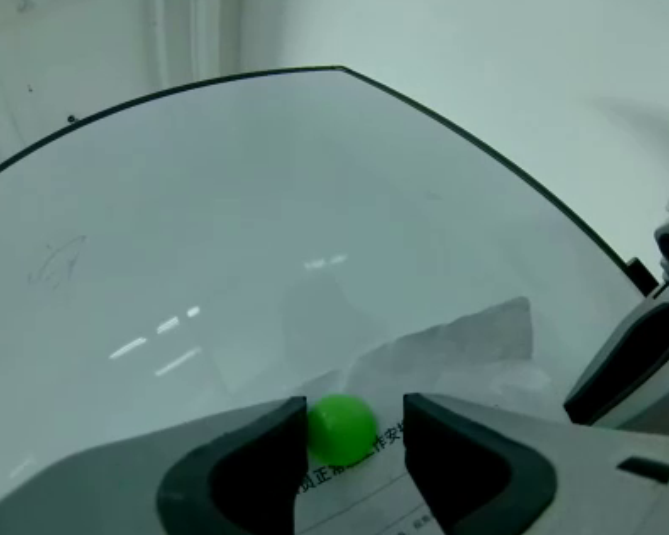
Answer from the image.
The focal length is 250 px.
### is the spot at (576, 388) further away than 0.051 metres from cam
Write 1 for yes and 0 for no.
1

### Please compute the straight-line distance between the spot at (576, 388) and the spot at (539, 381). Measure in m. Just the number.
0.036

### camera to the spot at (539, 381) distance pls
Measure in m. Just the number.
0.108

### Please tell me the depth of the spot at (139, 386) as seen from the camera. Measure in m. Just the number.
0.098

### please estimate depth for the spot at (397, 493)
Measure in m. Just the number.
0.084

### what depth is the spot at (551, 258) at
Measure in m. Just the number.
0.185

### Where along the depth axis is the spot at (214, 280), counting from the camera in m? Just the number.
0.136

